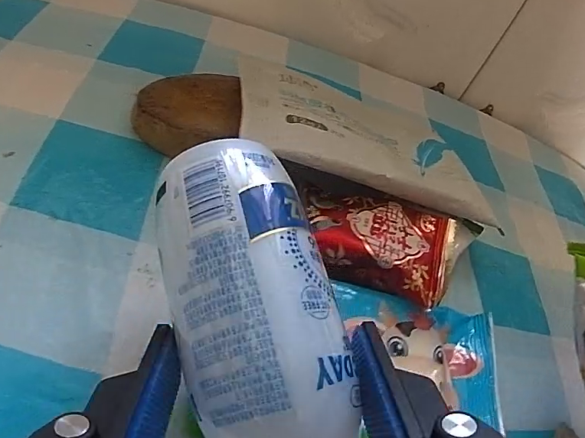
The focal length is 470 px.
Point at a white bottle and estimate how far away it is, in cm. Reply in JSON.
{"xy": [266, 361], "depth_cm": 9.4}
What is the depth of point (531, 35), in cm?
31.1
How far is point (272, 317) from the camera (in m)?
0.098
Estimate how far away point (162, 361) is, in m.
0.103
